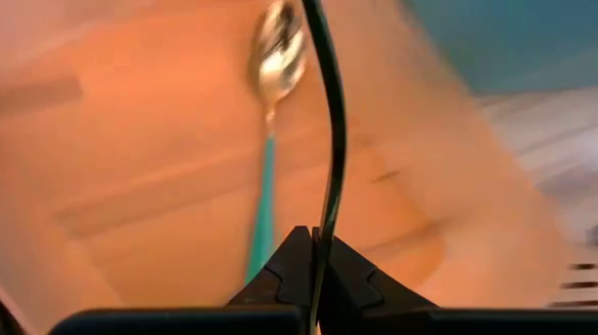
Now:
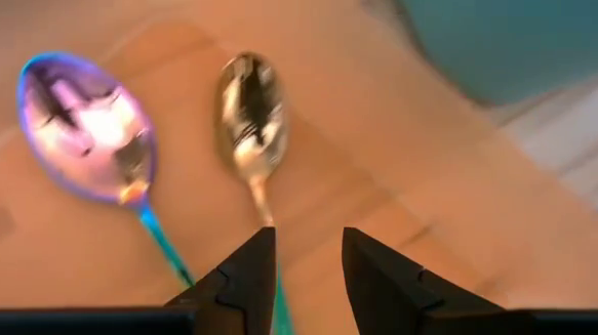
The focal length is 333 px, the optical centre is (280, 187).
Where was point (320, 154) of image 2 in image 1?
[322, 95]
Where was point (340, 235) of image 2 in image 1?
[326, 159]
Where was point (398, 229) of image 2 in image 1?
[371, 167]
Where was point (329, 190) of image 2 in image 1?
[324, 123]
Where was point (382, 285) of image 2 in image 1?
on the gripper
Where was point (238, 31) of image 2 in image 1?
out of view
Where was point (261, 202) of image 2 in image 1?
[270, 119]
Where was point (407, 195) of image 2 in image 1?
[384, 143]
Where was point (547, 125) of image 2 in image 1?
[501, 120]
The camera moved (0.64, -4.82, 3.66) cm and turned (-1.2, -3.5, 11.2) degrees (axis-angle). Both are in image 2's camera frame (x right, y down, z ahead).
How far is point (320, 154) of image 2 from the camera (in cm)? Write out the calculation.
In image 1: (322, 95)
Lens distortion: small
Corrected for the turn = (322, 95) rotated by (1.2, 3.5, -11.2) degrees = (323, 78)
Shift in y = 78 − 154 = -76 px
Pixels from centre = 78 − 187 = -109 px
Depth = (focal length × move down − pixels from centre × move ahead) / shift = (333 × (-4.82) − (-109) × 3.66) / (-76) = (-1605.06 − (-398.94)) / (-76) = -1206.12 / (-76) = 15.9 cm
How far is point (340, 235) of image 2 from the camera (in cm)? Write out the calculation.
In image 1: (326, 159)
Lens distortion: small
Corrected for the turn = (326, 159) rotated by (1.2, 3.5, -11.2) degrees = (340, 141)
Shift in y = 141 − 235 = -94 px
Pixels from centre = 141 − 187 = -46 px
Depth = (focal length × move down − pixels from centre × move ahead) / shift = (333 × (-4.82) − (-46) × 3.66) / (-94) = (-1605.06 − (-168.36)) / (-94) = -1436.7 / (-94) = 15.3 cm
